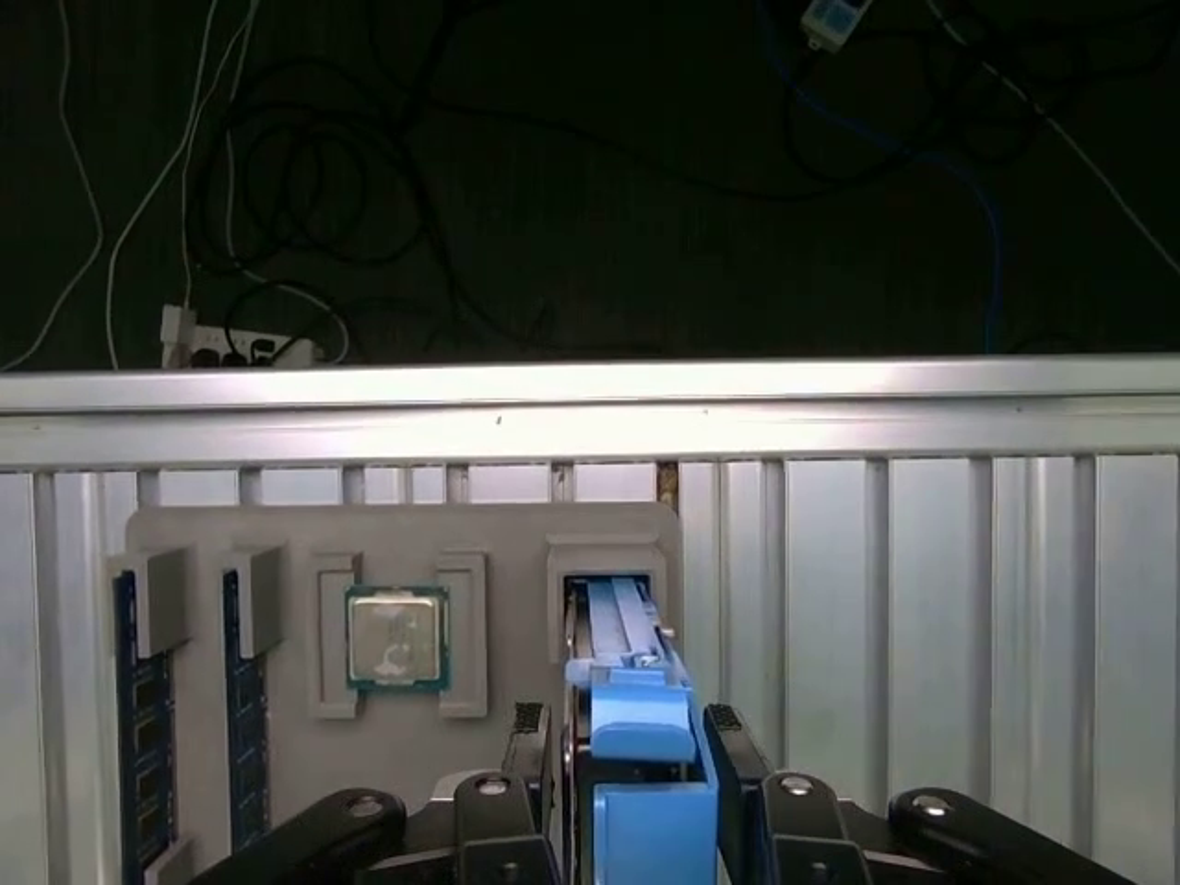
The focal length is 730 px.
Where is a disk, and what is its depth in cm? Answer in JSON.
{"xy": [644, 696], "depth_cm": 12.8}
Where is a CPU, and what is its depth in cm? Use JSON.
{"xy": [397, 640], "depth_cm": 25.8}
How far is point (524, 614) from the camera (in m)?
0.269
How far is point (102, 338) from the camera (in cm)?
111.8
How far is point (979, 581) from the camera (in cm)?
27.8
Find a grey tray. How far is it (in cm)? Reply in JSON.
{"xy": [498, 535], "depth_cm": 27.0}
